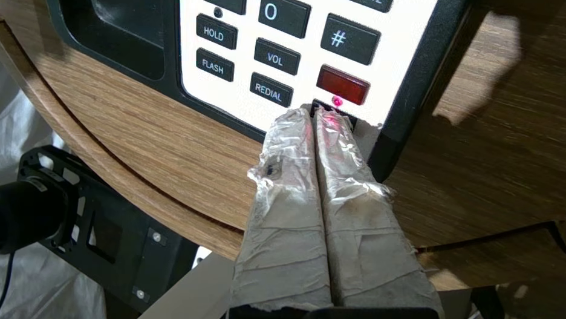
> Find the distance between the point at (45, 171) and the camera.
52.6 centimeters.
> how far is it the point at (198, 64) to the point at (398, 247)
8.4 centimeters.
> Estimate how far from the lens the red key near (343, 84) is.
10.6 centimeters.
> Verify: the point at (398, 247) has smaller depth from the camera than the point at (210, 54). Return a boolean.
True
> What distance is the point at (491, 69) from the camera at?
12.0 centimeters.
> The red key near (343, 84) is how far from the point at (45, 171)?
54.4 centimeters.
